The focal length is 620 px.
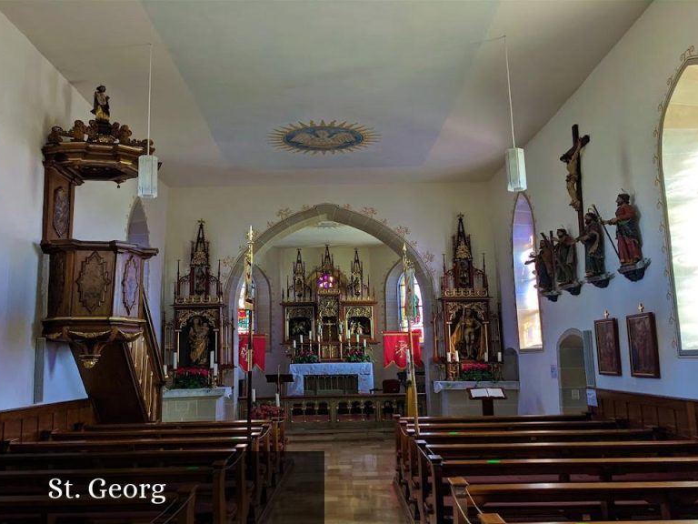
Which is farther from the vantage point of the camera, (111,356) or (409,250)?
(409,250)

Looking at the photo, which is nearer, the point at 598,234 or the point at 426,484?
the point at 426,484

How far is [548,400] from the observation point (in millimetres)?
11154

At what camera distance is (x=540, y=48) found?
8005mm

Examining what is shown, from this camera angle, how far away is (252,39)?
7.63 metres

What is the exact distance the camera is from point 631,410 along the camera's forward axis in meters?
7.74

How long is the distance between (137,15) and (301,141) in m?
4.57

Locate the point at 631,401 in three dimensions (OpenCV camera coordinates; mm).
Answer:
(3514, 1736, 7720)

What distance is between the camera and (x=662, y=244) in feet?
22.9

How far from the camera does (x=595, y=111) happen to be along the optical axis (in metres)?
8.70

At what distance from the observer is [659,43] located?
699 centimetres

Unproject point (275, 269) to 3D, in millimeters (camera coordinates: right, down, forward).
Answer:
(-2519, 265, 21457)

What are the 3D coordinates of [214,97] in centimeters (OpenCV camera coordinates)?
(-202, -246, 934)

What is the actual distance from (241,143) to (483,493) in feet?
29.1

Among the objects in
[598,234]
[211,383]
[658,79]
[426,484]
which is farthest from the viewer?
[211,383]

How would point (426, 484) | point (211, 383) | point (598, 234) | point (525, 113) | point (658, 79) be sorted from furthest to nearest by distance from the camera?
point (211, 383)
point (525, 113)
point (598, 234)
point (658, 79)
point (426, 484)

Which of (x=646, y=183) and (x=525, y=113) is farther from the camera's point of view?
(x=525, y=113)

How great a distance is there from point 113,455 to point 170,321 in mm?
8451

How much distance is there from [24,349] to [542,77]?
299 inches

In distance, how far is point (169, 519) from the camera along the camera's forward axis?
9.95 feet

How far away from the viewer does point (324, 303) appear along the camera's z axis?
20256mm

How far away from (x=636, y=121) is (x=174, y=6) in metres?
5.58

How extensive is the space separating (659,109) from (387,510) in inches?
214
